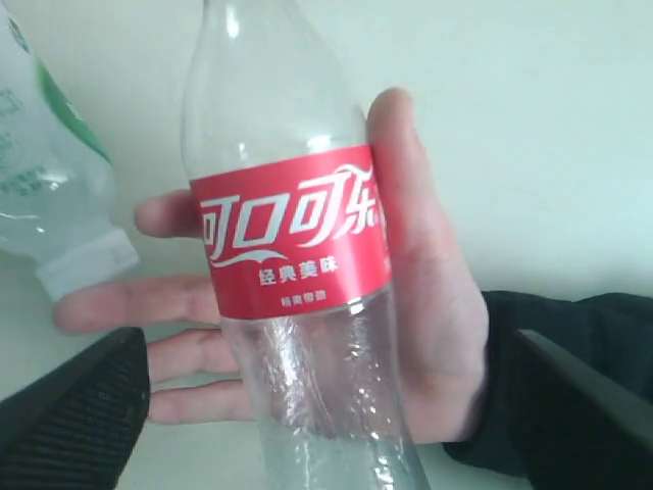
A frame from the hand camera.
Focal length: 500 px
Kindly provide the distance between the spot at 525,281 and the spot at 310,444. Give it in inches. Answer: around 7.2 inches
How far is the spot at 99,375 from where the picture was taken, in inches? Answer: around 3.7 inches
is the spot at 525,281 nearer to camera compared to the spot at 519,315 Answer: no
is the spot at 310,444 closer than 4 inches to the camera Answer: no
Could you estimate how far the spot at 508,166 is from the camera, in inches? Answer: around 11.4 inches
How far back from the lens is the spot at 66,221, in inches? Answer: around 8.4 inches
